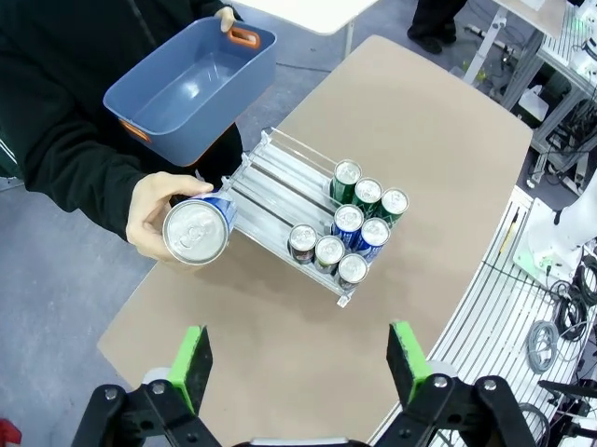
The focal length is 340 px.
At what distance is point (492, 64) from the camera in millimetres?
2100

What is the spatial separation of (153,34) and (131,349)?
2.176 feet

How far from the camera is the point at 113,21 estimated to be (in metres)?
0.449

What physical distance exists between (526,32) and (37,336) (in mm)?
4541

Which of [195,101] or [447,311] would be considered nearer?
[195,101]

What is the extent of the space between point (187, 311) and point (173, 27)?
1.967ft

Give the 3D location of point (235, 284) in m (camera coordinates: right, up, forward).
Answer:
(-0.137, -0.125, 0.694)

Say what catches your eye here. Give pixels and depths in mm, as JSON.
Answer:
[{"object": "table", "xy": [410, 121], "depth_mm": 825}, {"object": "dispenser", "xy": [280, 192], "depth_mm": 756}]

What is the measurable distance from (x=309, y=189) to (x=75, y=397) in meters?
1.715

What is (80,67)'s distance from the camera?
45.8 cm

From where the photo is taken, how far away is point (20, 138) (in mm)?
395

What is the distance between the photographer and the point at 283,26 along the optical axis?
219.2 centimetres

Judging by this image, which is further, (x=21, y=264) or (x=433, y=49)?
(x=433, y=49)

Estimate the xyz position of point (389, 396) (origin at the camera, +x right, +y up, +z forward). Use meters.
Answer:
(0.184, -0.353, 0.614)

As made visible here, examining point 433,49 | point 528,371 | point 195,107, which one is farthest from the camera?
point 433,49

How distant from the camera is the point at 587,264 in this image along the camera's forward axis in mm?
814

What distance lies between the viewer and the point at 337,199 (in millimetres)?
697

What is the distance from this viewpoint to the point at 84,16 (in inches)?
15.73
